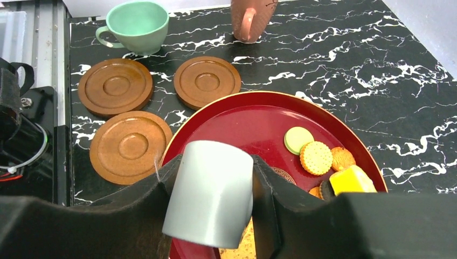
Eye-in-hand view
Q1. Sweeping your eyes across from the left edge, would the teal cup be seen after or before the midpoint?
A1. before

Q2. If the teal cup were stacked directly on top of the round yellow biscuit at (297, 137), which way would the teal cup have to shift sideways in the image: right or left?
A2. right

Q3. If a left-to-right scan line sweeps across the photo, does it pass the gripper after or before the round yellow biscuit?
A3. before

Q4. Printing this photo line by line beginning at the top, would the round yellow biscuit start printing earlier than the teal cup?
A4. no

